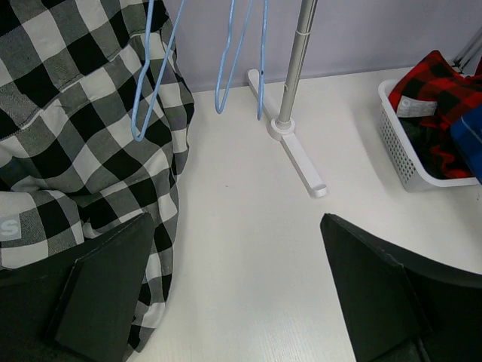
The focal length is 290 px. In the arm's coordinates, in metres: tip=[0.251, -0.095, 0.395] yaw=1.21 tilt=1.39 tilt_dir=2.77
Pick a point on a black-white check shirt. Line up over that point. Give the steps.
Black-white check shirt: pixel (67, 113)
Where the gripper would land: (225, 313)
Error right in the picture ≈ -0.208 m
Error up in the picture ≈ 0.196 m
Picture right, in the arm's axes = (cos(yaw), sin(yaw)) = (cos(1.21), sin(1.21)) = (0.353, 0.936)
Picture up, in the arm's axes = (-sin(yaw), cos(yaw)) = (-0.936, 0.353)
Move = error right · picture right + error up · picture up = -0.208 · (0.353, 0.936) + 0.196 · (-0.936, 0.353) = (-0.257, -0.126) m
Target = tip + move = (0.251, -0.095) + (-0.257, -0.126) = (-0.006, -0.221) m
Length of the move = √((-0.257)² + (-0.126)²) = 0.286 m
Lined up before the move (within 0.02 m)? 0.286 ≥ 0.02, so no
